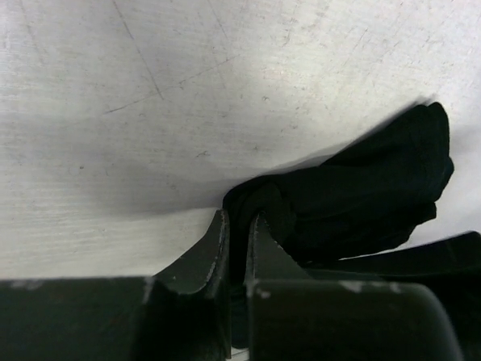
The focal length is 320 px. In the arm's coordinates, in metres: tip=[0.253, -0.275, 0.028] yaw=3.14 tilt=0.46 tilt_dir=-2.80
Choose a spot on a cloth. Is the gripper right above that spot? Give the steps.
Cloth: at (363, 184)
Spot straight below the gripper: (238, 202)
Error right in the picture ≈ 0.071 m
Error up in the picture ≈ -0.008 m (measured in the arm's xy plane; from this camera angle, the point appears above the landing spot)
Picture right, in the arm's axes = (cos(yaw), sin(yaw)) = (cos(3.14), sin(3.14)) = (-1.000, 0.002)
Picture up, in the arm's axes = (-sin(yaw), cos(yaw)) = (-0.002, -1.000)
Move = error right × picture right + error up × picture up = 0.071 × (-1.000, 0.002) + (-0.008) × (-0.002, -1.000) = (-0.071, 0.008) m
Goal = tip + move = (0.253, -0.275) + (-0.071, 0.008) = (0.182, -0.267) m
Length of the move = √((-0.071)² + 0.008²) = 0.071 m
Lined up (within 0.02 m)? 0.071 ≥ 0.02, so no
